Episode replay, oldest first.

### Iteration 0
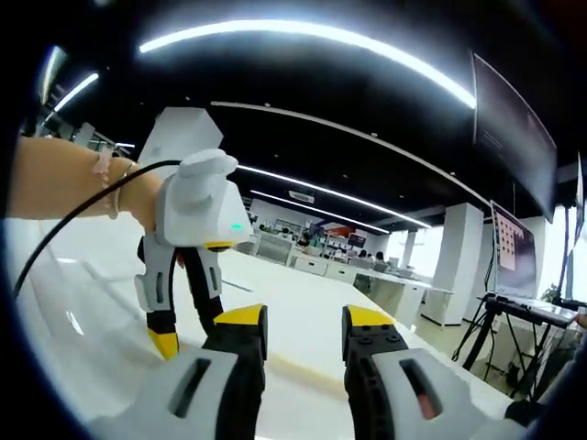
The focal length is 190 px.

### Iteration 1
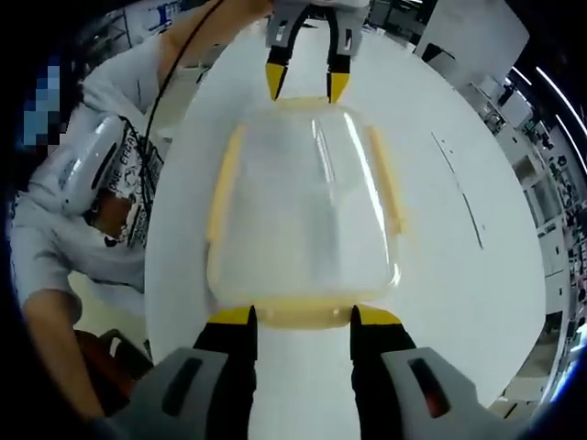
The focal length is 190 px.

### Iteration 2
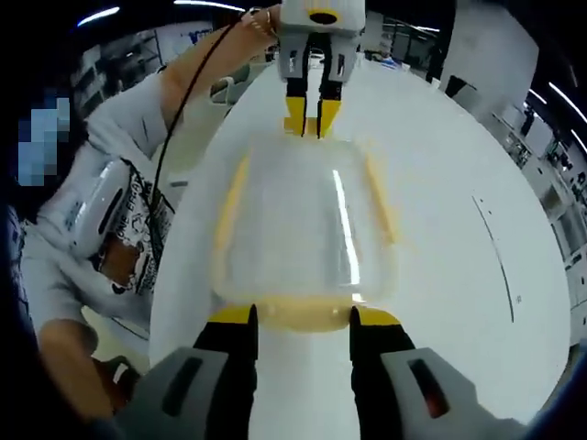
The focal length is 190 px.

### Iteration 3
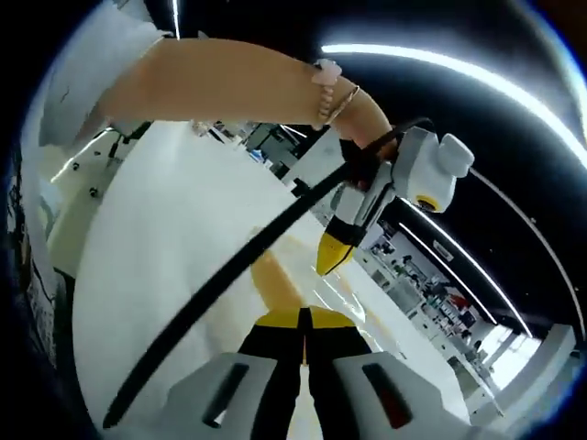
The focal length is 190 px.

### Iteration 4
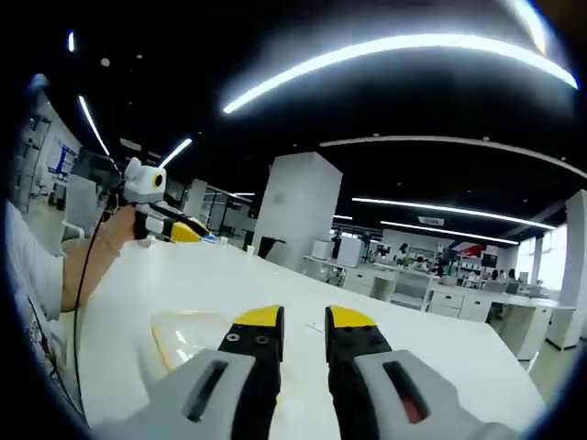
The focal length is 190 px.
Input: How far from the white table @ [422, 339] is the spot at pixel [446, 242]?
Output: about 5.45 m
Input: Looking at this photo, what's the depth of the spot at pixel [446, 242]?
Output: about 4.44 m
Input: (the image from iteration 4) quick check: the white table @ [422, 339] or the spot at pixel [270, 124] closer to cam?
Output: the white table @ [422, 339]
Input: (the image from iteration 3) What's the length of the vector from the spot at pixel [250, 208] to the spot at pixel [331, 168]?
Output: about 3.10 m
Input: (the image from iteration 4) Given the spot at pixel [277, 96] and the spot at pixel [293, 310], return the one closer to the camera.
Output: the spot at pixel [293, 310]
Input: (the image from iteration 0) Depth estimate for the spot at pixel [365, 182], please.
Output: about 4.26 m
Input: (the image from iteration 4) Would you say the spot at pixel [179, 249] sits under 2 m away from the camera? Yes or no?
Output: yes
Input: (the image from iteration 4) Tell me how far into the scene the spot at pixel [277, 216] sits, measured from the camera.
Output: about 3.68 m
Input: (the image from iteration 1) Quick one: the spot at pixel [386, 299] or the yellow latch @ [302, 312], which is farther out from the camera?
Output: the spot at pixel [386, 299]
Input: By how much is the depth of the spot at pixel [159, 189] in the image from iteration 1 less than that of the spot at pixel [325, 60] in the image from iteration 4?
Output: 1.27 m
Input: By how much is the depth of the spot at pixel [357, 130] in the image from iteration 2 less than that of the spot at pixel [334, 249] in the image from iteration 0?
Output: 4.30 m
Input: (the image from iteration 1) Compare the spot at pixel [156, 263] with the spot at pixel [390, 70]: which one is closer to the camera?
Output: the spot at pixel [156, 263]
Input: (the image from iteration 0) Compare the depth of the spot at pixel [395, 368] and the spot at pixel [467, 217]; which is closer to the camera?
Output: the spot at pixel [395, 368]
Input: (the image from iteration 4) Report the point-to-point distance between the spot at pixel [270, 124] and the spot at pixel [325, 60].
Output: about 1.75 m
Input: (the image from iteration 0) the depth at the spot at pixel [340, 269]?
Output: about 2.51 m
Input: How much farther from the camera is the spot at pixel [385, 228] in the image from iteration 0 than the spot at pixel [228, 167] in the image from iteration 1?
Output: 4.62 m
